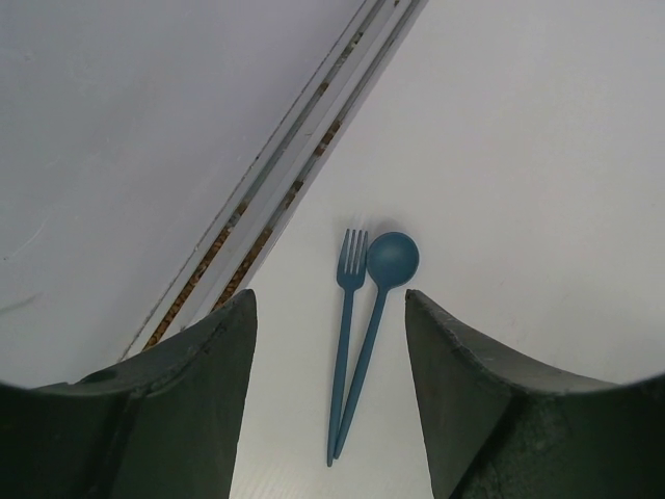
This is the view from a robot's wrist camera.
remaining TCP advance to the fork located at x=354, y=248:
13.0 centimetres
the fork located at x=354, y=248 left-right offset from the fingertips:
Right by 1.9 centimetres
distance from fingertips to the blue spoon located at x=393, y=257:
17.9 centimetres
